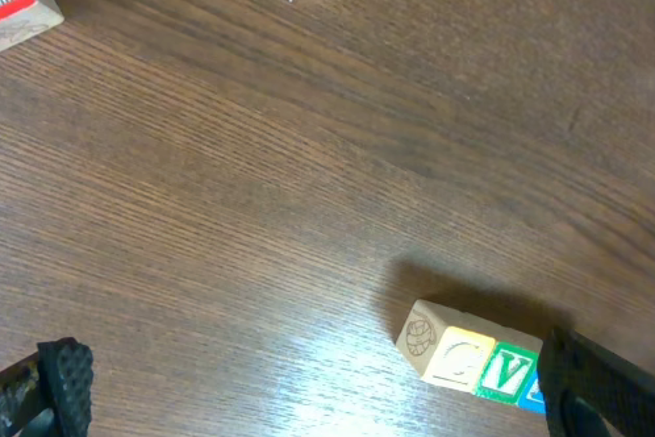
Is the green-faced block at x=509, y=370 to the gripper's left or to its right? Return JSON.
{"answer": "right"}
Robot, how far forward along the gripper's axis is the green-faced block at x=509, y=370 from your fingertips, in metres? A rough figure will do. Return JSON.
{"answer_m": 0.08}
